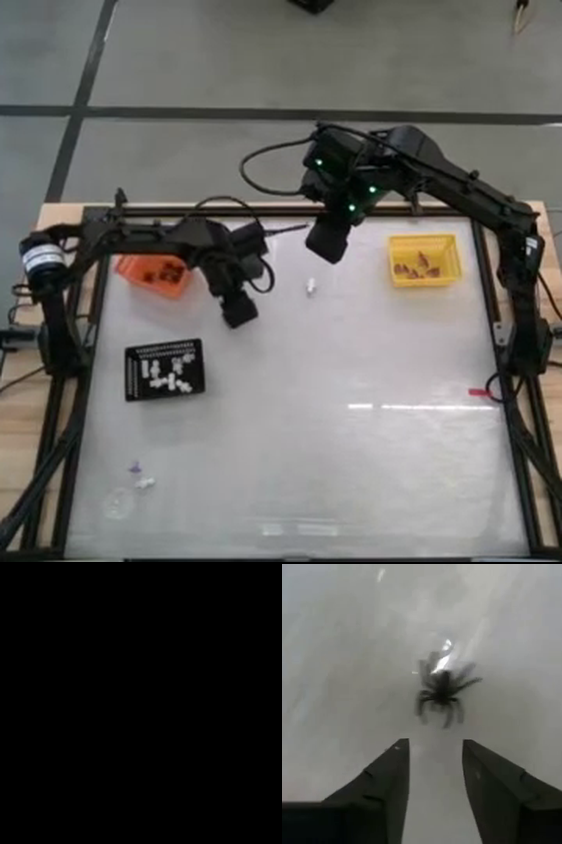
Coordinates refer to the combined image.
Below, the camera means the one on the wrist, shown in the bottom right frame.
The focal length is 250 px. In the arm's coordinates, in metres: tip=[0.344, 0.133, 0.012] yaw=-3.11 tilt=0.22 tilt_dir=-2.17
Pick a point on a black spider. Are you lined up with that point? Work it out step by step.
Black spider: at (440, 693)
Going straight down, the gripper lands at: (429, 738)
Error right in the picture ≈ 0.006 m
Error up in the picture ≈ 0.023 m
Picture right, in the arm's axes = (cos(yaw), sin(yaw)) = (cos(-3.11), sin(-3.11)) = (-1.000, -0.032)
Picture up, in the arm's axes = (-sin(yaw), cos(yaw)) = (0.032, -1.000)
Move = error right × picture right + error up × picture up = 0.006 × (-1.000, -0.032) + 0.023 × (0.032, -1.000) = (-0.005, -0.023) m
Goal = tip + move = (0.344, 0.133) + (-0.005, -0.023) = (0.339, 0.110) m
Length of the move = √((-0.005)² + (-0.023)²) = 0.024 m
Lined up (within 0.02 m)? 0.024 ≥ 0.02, so no
